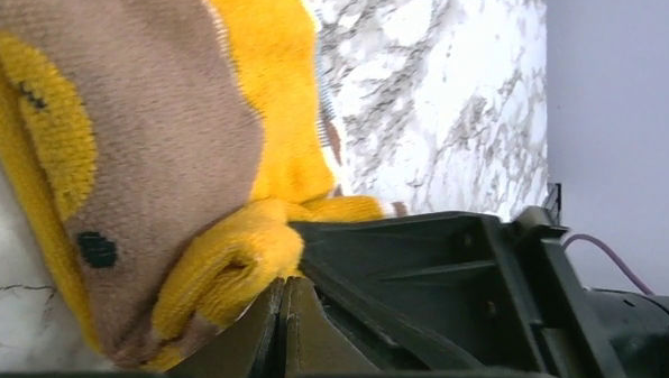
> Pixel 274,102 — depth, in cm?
The distance between the lens and pixel 274,102 is 17.2 cm.
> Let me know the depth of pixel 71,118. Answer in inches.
The estimated depth of pixel 71,118 from the camera is 4.3 in.
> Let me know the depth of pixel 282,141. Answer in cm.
From the viewpoint of this photo, pixel 282,141 is 17.9 cm away.
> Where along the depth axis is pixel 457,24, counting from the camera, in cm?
In camera coordinates, pixel 457,24 has a depth of 37.8 cm.
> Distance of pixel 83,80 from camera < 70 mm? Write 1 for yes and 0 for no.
0
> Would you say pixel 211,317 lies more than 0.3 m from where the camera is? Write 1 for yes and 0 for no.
0
